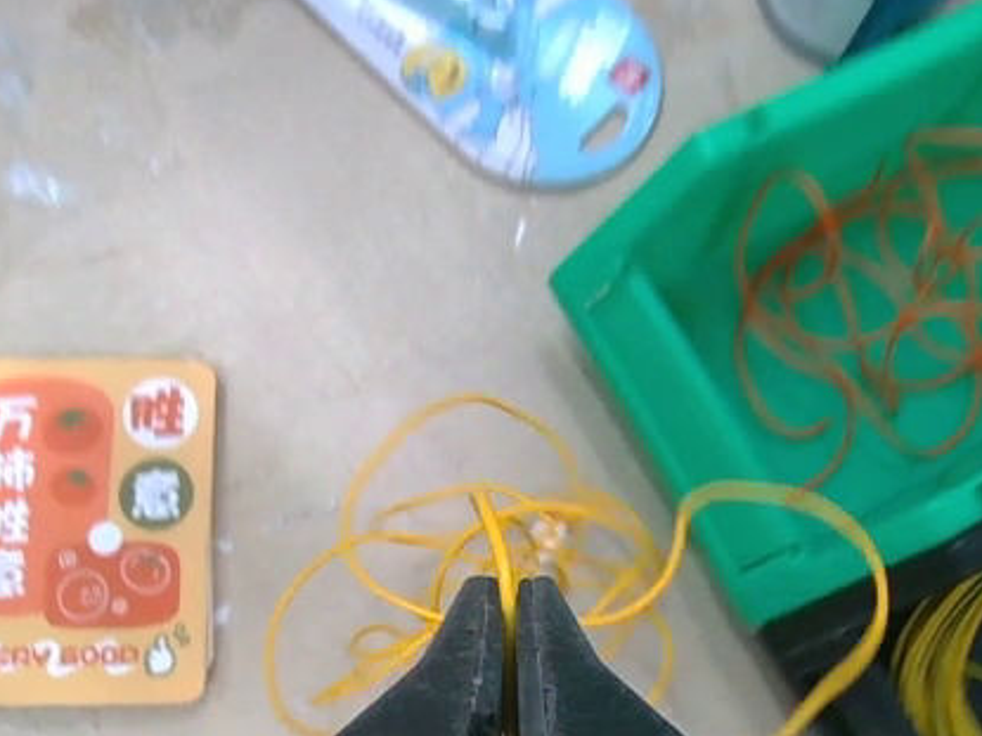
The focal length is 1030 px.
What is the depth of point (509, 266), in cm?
34.0
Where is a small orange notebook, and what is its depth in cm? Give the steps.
Location: (72, 462)
Edge pixels: (63, 705), (71, 359)
Size in pixels = sqrt((71 - 63)^2 + (705 - 359)^2) = 346 px
Physical size: about 10.4 cm
Depth = focal length * physical size / size in pixels = 1030 * 10.4 / 346 = 31.0 cm
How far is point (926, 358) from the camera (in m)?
0.34
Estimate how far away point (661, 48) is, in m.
0.36
